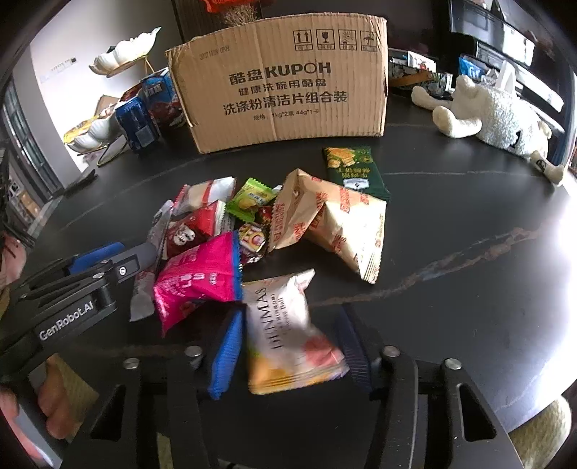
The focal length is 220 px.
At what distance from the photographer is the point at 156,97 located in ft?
0.973

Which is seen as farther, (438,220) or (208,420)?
(438,220)

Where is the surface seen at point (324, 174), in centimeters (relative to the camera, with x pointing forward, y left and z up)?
(20.2, -3.0, 7.0)

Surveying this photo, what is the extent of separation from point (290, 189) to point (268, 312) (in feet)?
0.282

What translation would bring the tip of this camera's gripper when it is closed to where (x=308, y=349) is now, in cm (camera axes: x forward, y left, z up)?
(-2.5, -0.7, -1.4)

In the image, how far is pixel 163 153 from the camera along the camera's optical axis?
29.8cm

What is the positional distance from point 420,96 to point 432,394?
0.453m

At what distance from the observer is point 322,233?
0.131 m

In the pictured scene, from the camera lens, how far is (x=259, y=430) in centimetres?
9.1

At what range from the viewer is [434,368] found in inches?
2.55

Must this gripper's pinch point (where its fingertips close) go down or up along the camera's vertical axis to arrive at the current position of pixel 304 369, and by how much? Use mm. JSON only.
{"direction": "down", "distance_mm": 26}

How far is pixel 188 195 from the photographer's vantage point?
200 mm

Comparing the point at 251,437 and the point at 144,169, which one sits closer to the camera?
the point at 251,437

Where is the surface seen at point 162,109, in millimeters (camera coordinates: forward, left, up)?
(320, 255, 275)

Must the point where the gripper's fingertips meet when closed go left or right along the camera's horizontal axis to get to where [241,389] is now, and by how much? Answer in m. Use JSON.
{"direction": "left", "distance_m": 0.030}

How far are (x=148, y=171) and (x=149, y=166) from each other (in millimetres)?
20

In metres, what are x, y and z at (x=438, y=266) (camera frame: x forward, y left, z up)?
(0.133, -0.104, -0.013)

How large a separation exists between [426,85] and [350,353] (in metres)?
0.508

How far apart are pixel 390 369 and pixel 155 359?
145 millimetres

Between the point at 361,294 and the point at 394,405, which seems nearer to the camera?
the point at 394,405

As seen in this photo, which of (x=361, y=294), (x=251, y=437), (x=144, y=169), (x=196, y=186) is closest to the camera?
(x=251, y=437)

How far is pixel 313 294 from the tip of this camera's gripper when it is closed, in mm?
16

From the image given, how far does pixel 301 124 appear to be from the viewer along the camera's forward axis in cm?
22.2

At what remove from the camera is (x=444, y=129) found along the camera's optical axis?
0.750 ft

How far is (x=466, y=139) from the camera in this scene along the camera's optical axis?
0.233 meters

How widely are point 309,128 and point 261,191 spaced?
0.350 ft

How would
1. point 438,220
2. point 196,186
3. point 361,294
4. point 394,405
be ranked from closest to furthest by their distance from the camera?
1. point 394,405
2. point 361,294
3. point 438,220
4. point 196,186
